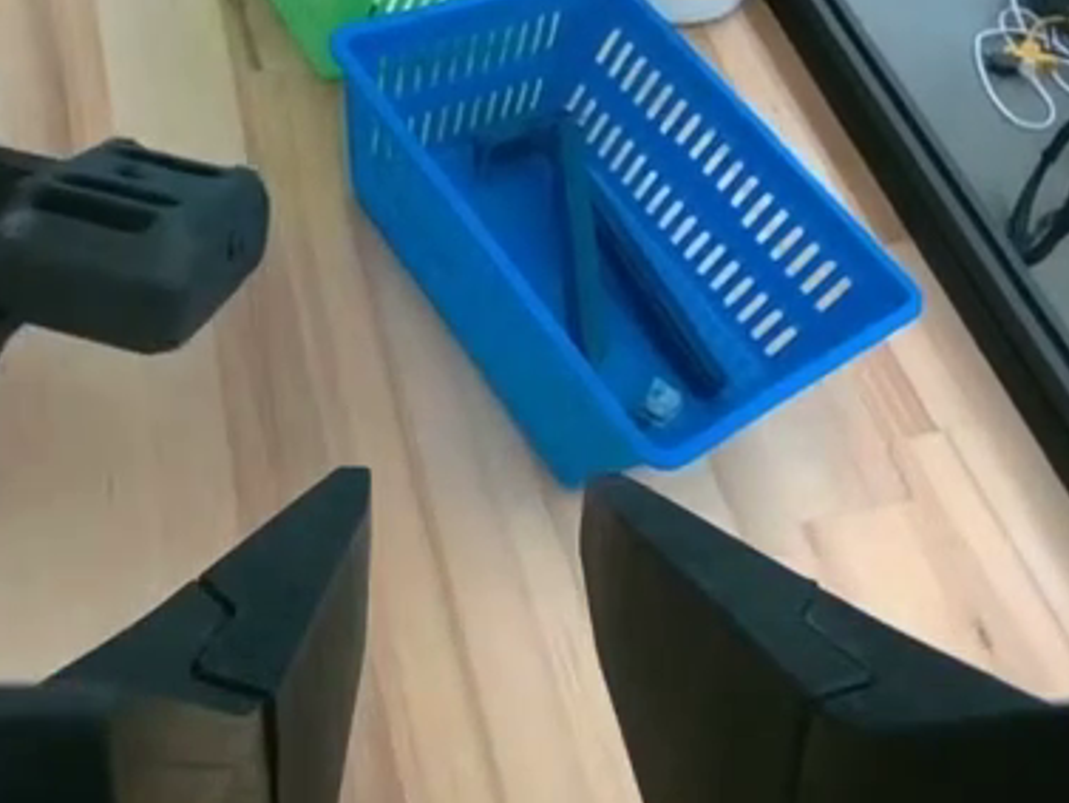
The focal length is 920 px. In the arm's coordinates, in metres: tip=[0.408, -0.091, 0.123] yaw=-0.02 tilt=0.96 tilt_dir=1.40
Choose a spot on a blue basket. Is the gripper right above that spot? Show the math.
Blue basket: pixel (545, 52)
Spot straight below the gripper: (335, 725)
Error right in the picture ≈ 0.058 m
Error up in the picture ≈ 0.212 m
Picture right, in the arm's axes = (cos(yaw), sin(yaw)) = (cos(-0.02), sin(-0.02)) = (1.000, -0.020)
Picture up, in the arm's axes = (-sin(yaw), cos(yaw)) = (0.020, 1.000)
Move = error right · picture right + error up · picture up = 0.058 · (1.000, -0.020) + 0.212 · (0.020, 1.000) = (0.062, 0.211) m
Target = tip + move = (0.408, -0.091) + (0.062, 0.211) = (0.470, 0.120) m
Distance to move = √(0.062² + 0.211²) = 0.220 m
Lined up (within 0.02 m)? 0.220 ≥ 0.02, so no
